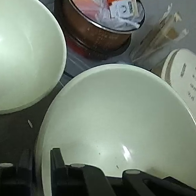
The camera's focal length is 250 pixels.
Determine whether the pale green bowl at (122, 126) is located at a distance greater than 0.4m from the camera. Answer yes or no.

No.

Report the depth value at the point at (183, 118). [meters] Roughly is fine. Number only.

0.20

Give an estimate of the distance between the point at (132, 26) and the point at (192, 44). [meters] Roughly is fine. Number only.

0.24

